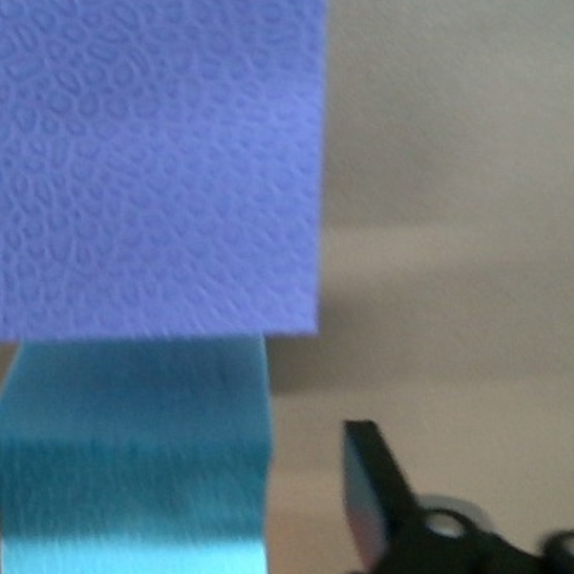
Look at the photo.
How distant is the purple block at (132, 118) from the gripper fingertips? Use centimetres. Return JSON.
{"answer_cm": 9.3}

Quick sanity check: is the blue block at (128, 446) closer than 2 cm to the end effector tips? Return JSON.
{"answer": false}

